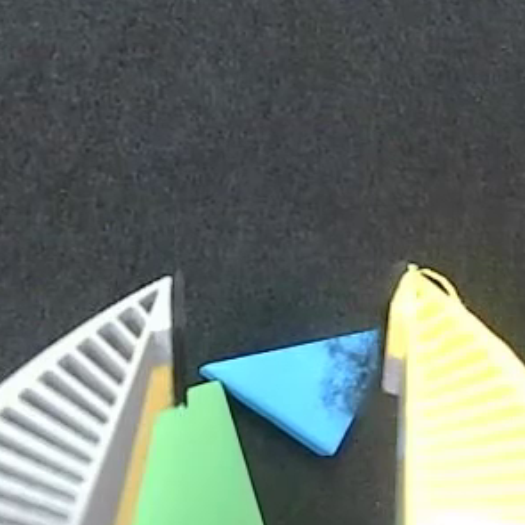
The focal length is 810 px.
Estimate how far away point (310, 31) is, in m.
0.220
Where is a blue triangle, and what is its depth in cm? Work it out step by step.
Pixel: (299, 388)
Opposite edges: (288, 345), (310, 450)
Size in pixels = sqrt((310 - 288)^2 + (450 - 345)^2) = 107 px
Physical size: about 2.3 cm
Depth = focal length * physical size / size in pixels = 810 * 2.3 / 107 = 17.4 cm
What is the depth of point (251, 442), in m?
0.180
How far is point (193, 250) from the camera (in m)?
0.192
